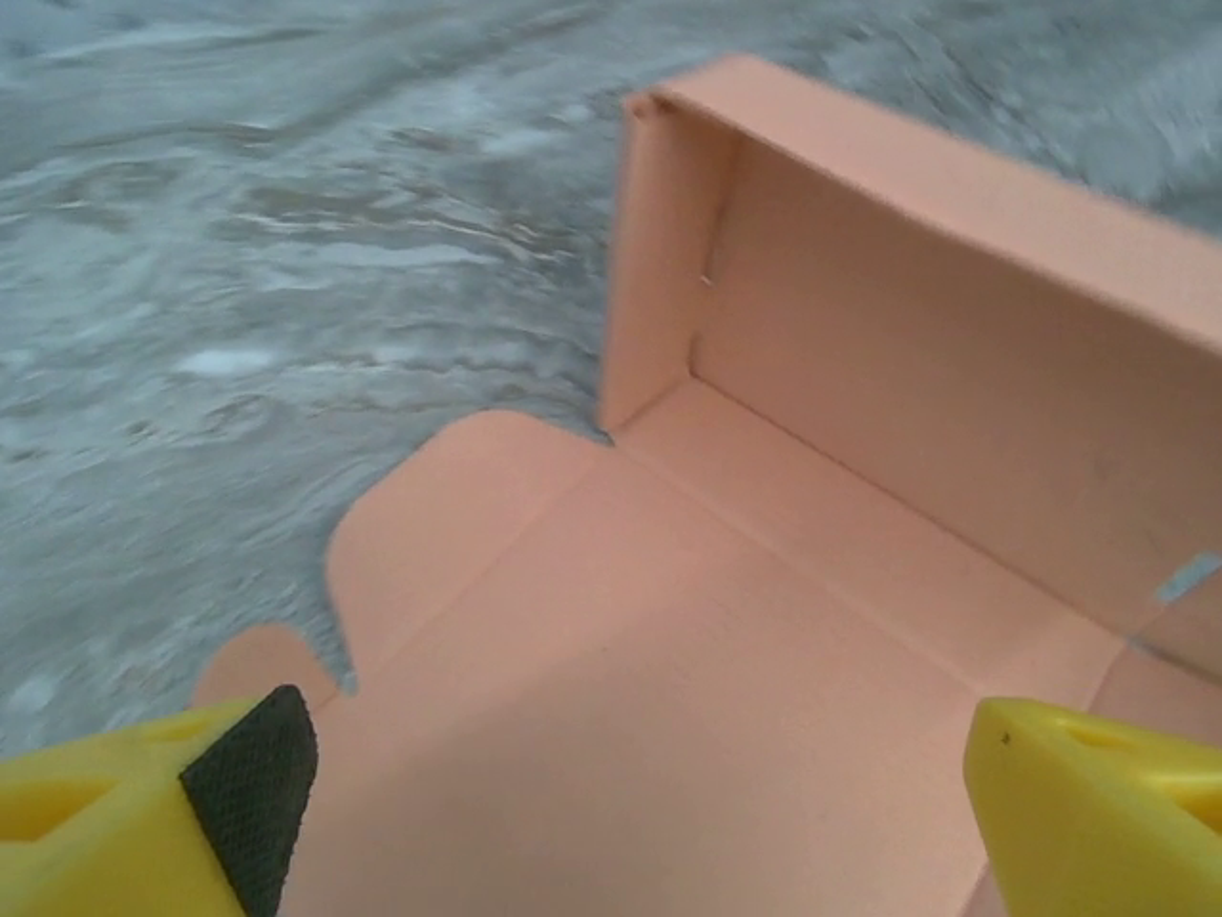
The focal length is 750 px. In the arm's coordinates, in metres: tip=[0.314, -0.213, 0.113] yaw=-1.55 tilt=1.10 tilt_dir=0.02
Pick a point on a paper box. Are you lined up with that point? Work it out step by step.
Paper box: at (676, 667)
Going straight down, the gripper lands at: (629, 868)
Offset right in the picture ≈ 0.012 m
Offset up in the picture ≈ 0.046 m
Picture right, in the arm's axes = (cos(yaw), sin(yaw)) = (cos(-1.55), sin(-1.55)) = (0.021, -1.000)
Picture up, in the arm's axes = (-sin(yaw), cos(yaw)) = (1.000, 0.021)
Move = offset right * picture right + offset up * picture up = 0.012 * (0.021, -1.000) + 0.046 * (1.000, 0.021) = (0.046, -0.011) m
New position = tip + move = (0.314, -0.213) + (0.046, -0.011) = (0.360, -0.224) m
Length of the move = sqrt(0.046^2 + (-0.011)^2) = 0.047 m
Lined up (within 0.02 m)? 0.047 >= 0.02, so no
